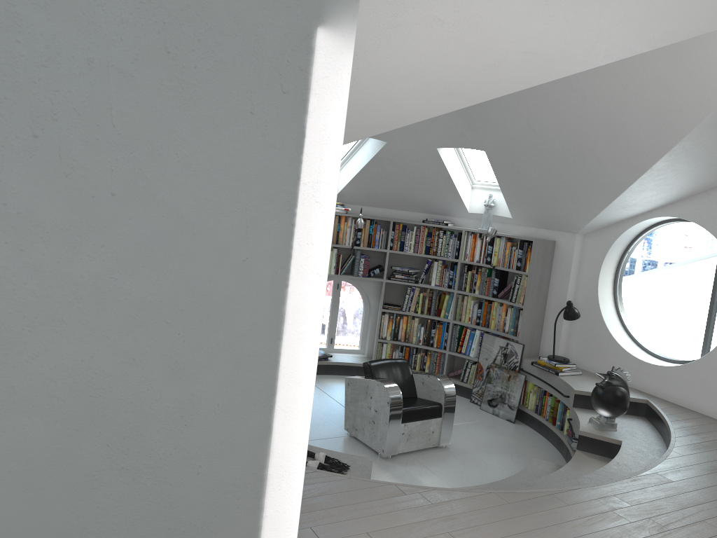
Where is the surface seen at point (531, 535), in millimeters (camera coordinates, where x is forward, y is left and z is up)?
(3185, -886, -1463)

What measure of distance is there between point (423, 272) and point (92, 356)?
6.06 metres

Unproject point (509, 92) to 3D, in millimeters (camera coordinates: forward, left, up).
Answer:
(3607, -877, 919)

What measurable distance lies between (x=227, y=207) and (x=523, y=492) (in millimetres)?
2613

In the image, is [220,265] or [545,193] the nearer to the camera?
[220,265]

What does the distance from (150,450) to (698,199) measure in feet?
18.2

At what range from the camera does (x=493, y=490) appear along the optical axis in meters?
4.04

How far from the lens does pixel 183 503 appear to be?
2.23 meters

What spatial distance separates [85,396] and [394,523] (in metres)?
1.80

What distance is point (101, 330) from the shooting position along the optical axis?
2004 millimetres

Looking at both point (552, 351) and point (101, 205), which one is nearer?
point (101, 205)

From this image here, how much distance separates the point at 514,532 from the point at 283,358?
1.73 m

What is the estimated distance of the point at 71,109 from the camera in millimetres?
1872

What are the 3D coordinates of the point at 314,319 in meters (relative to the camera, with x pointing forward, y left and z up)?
(2.39, 0.17, -0.26)

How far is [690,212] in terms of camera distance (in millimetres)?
5925

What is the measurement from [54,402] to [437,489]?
2.32m

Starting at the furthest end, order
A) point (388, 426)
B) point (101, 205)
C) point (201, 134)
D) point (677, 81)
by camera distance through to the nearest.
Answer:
point (388, 426) → point (677, 81) → point (201, 134) → point (101, 205)

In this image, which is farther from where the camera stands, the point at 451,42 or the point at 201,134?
the point at 451,42

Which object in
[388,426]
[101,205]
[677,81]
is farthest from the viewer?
[388,426]

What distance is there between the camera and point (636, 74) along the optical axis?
4.26 meters

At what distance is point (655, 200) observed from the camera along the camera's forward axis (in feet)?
19.5

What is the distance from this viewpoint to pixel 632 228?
21.3 ft

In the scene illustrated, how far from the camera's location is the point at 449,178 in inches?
286
